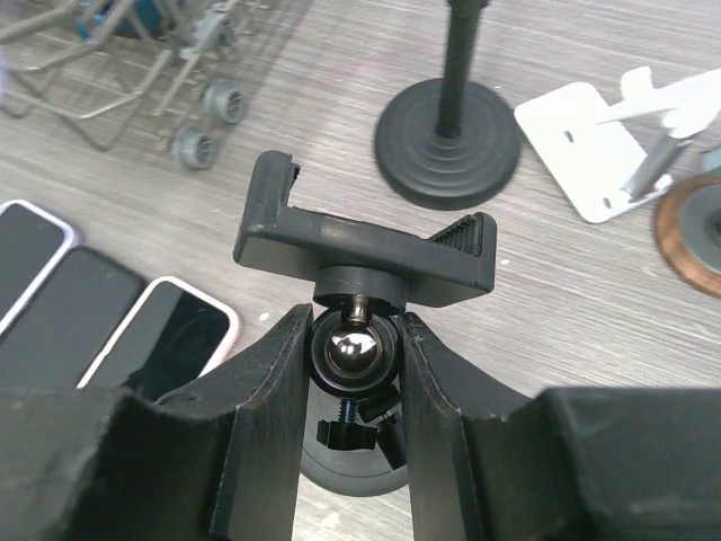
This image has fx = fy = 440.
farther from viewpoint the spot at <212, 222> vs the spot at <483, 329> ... The spot at <212, 222>
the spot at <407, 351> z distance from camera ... 12.0 centimeters
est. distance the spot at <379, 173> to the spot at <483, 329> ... 14.1 centimeters
